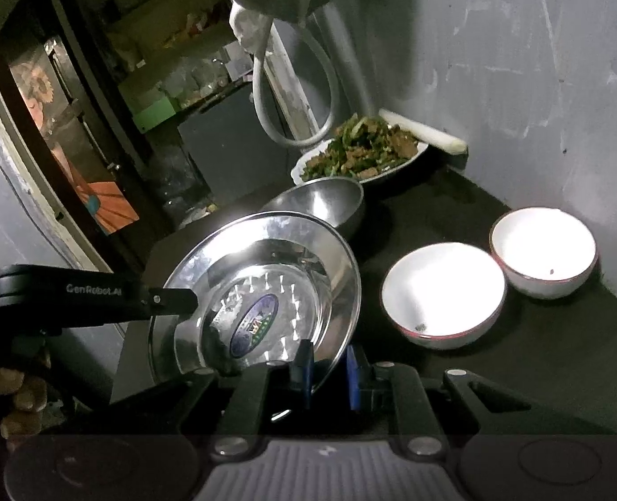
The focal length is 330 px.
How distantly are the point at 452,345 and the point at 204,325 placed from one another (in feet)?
0.540

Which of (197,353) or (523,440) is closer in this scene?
(523,440)

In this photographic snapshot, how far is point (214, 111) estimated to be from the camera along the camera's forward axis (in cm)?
102.5

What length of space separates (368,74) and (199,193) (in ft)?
4.471

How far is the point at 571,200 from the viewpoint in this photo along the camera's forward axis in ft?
0.667

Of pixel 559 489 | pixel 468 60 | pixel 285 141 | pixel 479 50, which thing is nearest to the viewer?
pixel 559 489

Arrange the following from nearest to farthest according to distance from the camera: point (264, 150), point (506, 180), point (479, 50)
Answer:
point (479, 50) → point (506, 180) → point (264, 150)

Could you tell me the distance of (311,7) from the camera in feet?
1.233

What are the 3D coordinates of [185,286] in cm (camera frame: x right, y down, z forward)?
(-8.8, 2.5, 22.4)

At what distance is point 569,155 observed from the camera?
7.36 inches

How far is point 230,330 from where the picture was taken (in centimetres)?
21.0

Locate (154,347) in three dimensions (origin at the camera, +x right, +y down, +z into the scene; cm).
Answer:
(-10.0, 6.0, 19.0)

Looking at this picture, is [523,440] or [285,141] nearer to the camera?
[523,440]

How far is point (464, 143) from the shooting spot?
13.30 inches

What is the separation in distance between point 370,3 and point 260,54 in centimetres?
26.4

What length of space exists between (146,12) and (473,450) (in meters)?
2.244

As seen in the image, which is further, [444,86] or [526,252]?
[444,86]

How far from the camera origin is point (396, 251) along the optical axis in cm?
31.4

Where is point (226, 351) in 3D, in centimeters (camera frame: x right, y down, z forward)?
(-5.3, 6.4, 20.2)

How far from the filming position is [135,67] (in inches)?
61.99

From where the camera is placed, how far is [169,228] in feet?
5.415

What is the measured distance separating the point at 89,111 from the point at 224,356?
161.5 centimetres

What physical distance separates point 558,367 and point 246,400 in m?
0.202
